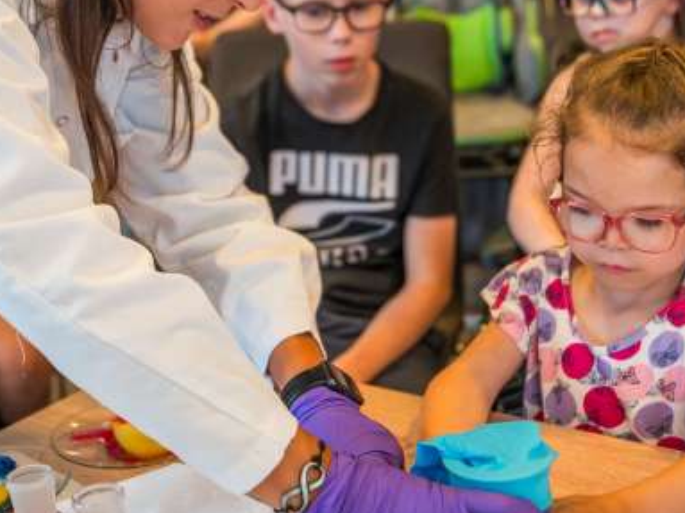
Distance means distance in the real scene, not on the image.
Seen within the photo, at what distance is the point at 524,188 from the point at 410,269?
245 millimetres

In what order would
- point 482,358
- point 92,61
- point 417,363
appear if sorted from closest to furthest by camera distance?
point 92,61 → point 482,358 → point 417,363

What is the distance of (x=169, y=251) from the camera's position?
4.69 ft

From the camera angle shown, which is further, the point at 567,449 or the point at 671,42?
the point at 671,42

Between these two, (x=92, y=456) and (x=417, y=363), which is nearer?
(x=92, y=456)

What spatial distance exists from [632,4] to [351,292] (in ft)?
2.17

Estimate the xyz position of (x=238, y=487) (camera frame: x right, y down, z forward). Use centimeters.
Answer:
(-8, 18, 101)

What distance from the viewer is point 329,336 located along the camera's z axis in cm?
215

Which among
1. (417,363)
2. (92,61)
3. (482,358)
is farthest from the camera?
(417,363)

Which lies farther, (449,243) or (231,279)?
(449,243)

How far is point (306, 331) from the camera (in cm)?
134

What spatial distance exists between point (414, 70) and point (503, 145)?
2.55 ft

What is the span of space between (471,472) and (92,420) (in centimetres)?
52

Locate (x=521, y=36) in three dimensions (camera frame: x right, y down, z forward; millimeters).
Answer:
(501, -616, 3563)

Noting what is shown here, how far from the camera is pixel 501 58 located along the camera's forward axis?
355 cm

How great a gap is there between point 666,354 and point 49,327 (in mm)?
721

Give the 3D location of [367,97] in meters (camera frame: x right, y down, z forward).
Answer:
(0.04, -0.27, 2.18)

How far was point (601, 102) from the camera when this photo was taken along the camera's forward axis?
139 centimetres

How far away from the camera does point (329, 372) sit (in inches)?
50.8

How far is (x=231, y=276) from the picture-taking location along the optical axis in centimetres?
138

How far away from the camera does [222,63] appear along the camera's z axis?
96.3 inches

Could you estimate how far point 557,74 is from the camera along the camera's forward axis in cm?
220

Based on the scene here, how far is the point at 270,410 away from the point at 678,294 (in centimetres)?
61
